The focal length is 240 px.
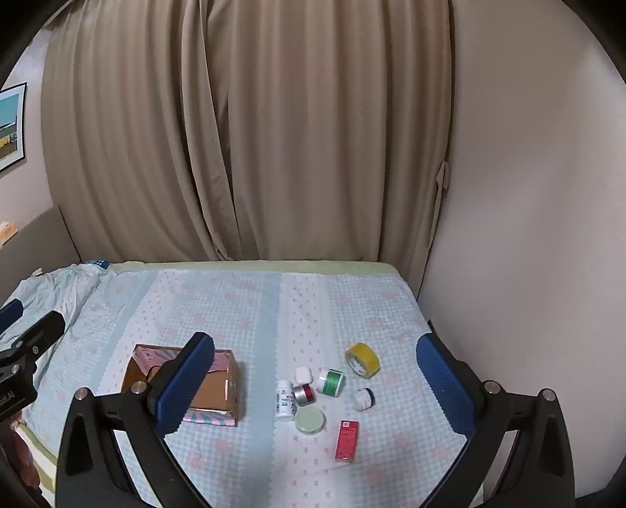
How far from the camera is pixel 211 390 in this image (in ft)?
1.789

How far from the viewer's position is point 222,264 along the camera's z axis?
3.329 feet

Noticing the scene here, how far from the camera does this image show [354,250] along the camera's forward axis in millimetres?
1067

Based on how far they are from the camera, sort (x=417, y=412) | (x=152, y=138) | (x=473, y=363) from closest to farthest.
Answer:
(x=417, y=412) → (x=473, y=363) → (x=152, y=138)

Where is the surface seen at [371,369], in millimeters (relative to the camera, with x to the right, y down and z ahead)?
(149, 262, 562)

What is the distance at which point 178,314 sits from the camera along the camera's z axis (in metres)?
0.763

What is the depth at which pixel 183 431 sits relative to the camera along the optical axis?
43.4 cm

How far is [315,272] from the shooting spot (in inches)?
38.68

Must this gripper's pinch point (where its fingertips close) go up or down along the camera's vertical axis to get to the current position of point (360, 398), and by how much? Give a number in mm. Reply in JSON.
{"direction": "down", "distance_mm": 288}

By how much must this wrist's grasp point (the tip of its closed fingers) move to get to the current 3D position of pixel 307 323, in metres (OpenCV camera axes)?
(-0.019, 0.150, 0.638)

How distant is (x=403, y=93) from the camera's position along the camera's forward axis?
67.1 centimetres

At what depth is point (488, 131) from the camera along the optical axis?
0.532 m

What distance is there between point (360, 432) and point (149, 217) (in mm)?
1163

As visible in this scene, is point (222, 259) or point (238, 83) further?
point (222, 259)

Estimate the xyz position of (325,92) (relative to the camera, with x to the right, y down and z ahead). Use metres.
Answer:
(0.041, -0.600, 0.670)

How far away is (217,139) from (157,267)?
2.137ft

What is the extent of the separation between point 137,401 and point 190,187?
987mm

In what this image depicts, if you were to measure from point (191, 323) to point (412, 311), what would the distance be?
2.556 feet

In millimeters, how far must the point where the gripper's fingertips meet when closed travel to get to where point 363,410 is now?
530

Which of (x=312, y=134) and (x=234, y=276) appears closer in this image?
(x=312, y=134)

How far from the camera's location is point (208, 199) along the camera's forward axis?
2.980 feet

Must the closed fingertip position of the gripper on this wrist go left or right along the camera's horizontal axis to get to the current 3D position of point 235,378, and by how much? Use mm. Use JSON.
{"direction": "left", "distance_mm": 201}

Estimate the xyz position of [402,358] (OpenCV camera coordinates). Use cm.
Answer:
(26.7, 27.5, 65.1)

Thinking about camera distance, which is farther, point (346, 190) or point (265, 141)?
point (346, 190)

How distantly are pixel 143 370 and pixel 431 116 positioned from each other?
4.263ft

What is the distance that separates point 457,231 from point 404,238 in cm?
29.1

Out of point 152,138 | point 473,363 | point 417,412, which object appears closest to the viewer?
point 417,412
